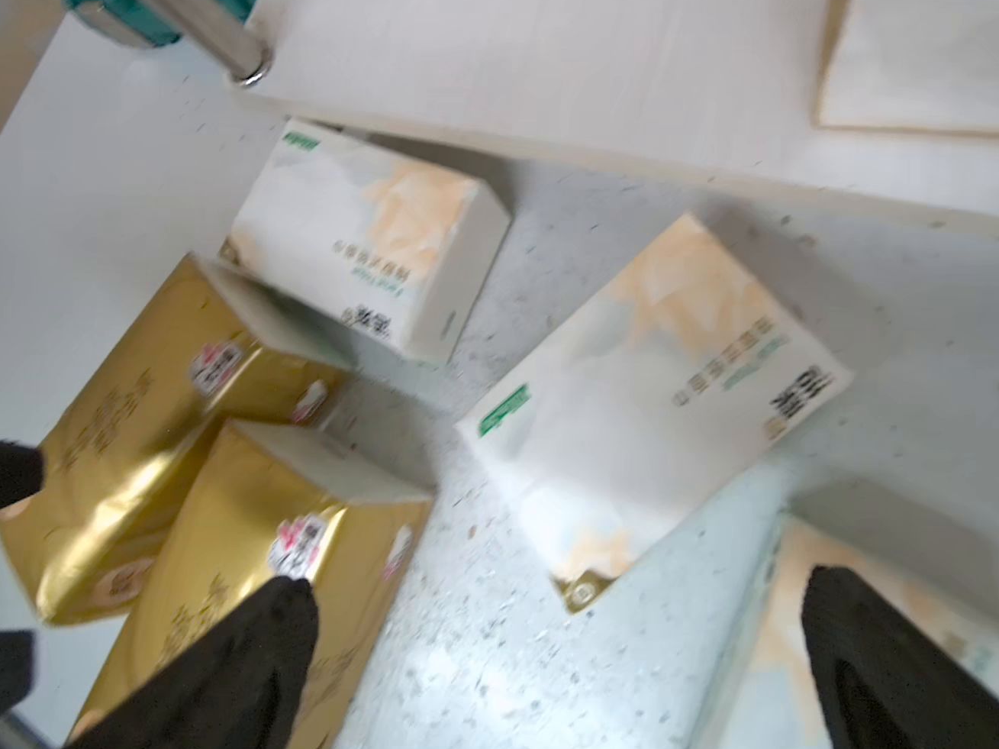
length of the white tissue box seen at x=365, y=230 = 5.5 inches
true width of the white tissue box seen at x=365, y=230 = 3.3 inches
